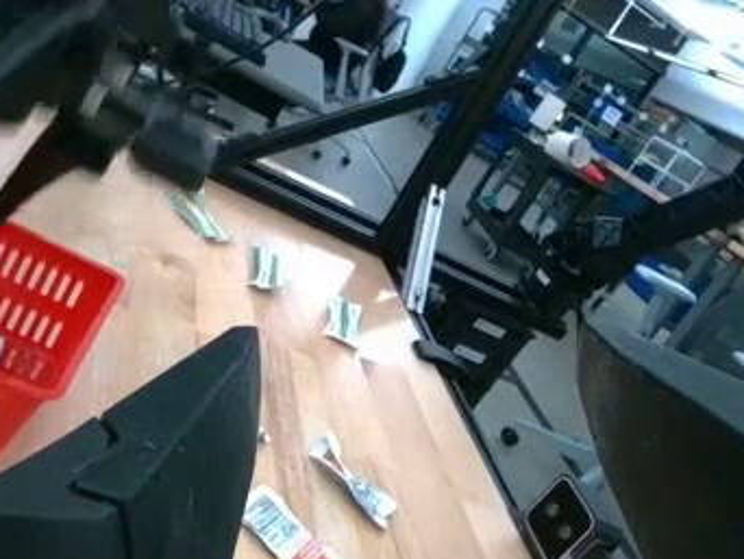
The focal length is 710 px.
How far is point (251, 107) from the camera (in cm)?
110.6
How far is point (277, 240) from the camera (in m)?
0.693
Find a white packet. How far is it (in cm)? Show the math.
Position in the image: (375, 501)
Edges: (319, 442), (388, 514)
Size in pixels = √((388 − 319)² + (514 − 442)²) = 100 px
Physical size ≈ 5.8 cm
Depth = focal length × physical size / size in pixels = 710 × 5.8 / 100 = 41.2 cm
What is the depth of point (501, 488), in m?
0.502
